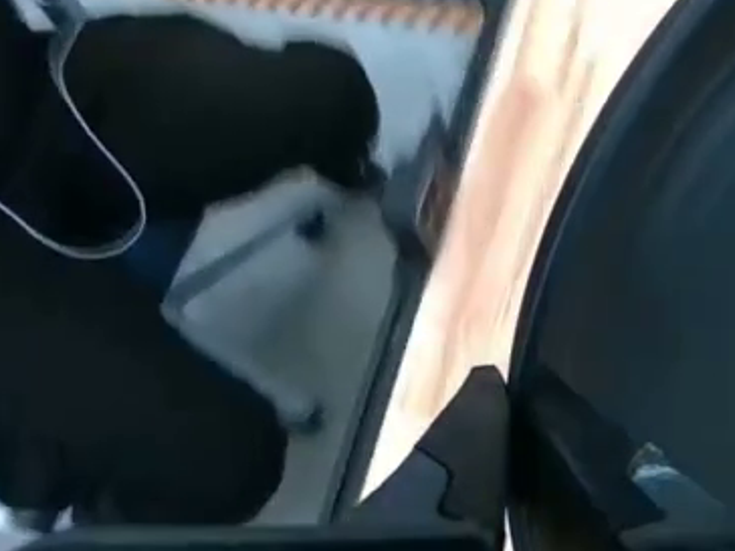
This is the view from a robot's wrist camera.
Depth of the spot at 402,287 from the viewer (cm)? That's 40.9 cm.
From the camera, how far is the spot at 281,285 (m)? Roughly 1.342 m from the viewpoint.
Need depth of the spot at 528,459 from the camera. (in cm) The spot at 528,459 sits about 8.7 cm away.
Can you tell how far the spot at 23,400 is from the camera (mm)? Approximately 709 mm.
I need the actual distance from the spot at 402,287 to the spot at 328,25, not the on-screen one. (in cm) approx 136.4 cm
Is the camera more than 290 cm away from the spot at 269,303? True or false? false
